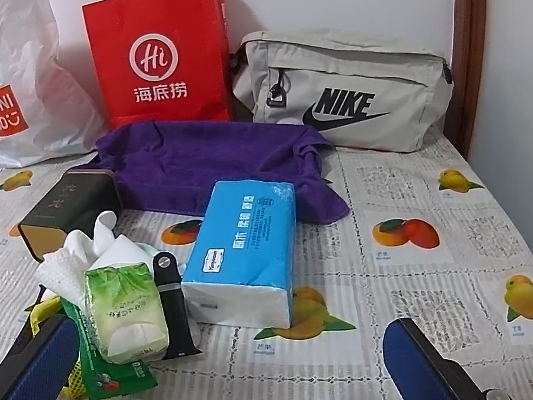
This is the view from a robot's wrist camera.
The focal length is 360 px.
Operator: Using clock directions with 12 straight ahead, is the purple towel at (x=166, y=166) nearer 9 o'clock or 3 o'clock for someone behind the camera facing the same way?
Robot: 9 o'clock
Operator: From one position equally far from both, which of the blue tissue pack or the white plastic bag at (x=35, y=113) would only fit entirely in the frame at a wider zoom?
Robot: the white plastic bag
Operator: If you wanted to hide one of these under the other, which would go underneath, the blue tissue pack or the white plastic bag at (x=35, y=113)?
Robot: the blue tissue pack
